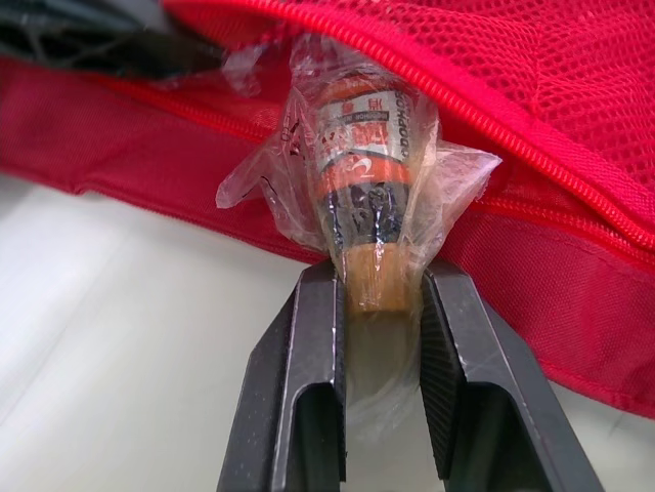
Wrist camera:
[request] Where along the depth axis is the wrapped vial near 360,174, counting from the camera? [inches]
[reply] Somewhere near 3.2 in.
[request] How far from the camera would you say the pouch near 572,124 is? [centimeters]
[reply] Maybe 9.5 cm.
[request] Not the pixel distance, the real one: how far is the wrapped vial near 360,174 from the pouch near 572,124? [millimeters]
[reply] About 56 mm, straight-line.
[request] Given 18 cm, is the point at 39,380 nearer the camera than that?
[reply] Yes.
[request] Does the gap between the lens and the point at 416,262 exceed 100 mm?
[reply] No.
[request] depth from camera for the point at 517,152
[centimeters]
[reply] Depth: 8.6 cm.
